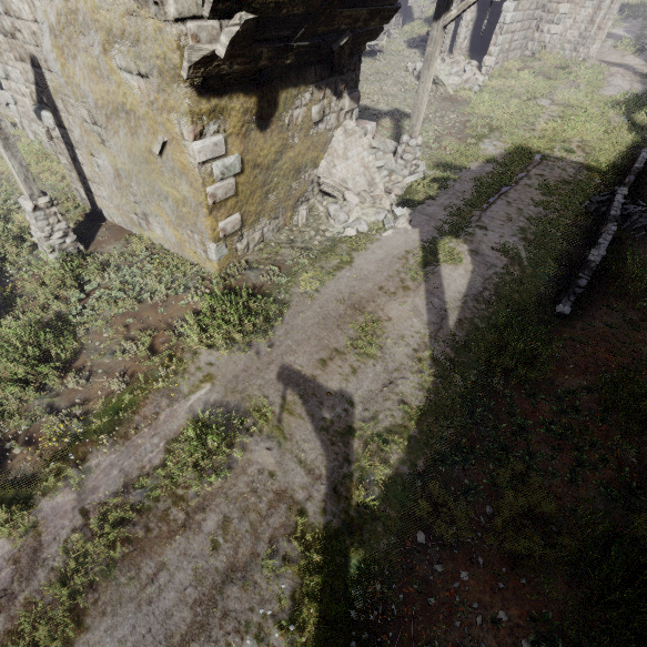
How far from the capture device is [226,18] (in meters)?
4.99

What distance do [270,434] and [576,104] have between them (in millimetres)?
19342

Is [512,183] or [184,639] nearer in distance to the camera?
[184,639]

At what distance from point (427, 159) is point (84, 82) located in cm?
1033

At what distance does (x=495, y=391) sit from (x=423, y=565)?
3.32m

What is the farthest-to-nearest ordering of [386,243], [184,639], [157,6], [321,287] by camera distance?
[386,243] → [321,287] → [157,6] → [184,639]

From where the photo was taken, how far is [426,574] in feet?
15.6

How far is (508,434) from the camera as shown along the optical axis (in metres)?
6.05

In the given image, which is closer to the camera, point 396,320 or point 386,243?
point 396,320

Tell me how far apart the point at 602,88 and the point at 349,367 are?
2052cm

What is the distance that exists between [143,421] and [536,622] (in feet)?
20.6

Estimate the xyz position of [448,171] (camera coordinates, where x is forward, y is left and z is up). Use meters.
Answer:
(11.85, -4.14, 5.03)

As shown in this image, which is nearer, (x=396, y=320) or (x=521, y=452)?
(x=521, y=452)

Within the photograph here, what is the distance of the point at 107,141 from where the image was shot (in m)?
8.03

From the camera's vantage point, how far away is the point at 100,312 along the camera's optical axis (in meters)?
7.80

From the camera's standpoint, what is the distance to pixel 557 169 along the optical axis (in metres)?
12.3

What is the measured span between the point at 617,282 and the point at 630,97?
12346mm

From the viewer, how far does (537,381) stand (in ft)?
22.5

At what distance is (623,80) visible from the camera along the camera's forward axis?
17899 mm

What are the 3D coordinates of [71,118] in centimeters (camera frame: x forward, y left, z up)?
(831, 591, 481)

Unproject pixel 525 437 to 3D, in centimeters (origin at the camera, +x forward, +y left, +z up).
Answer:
(600, -340, -193)

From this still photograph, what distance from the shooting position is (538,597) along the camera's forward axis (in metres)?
4.42

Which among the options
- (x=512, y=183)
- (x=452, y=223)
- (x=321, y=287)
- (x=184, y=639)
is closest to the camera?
(x=184, y=639)
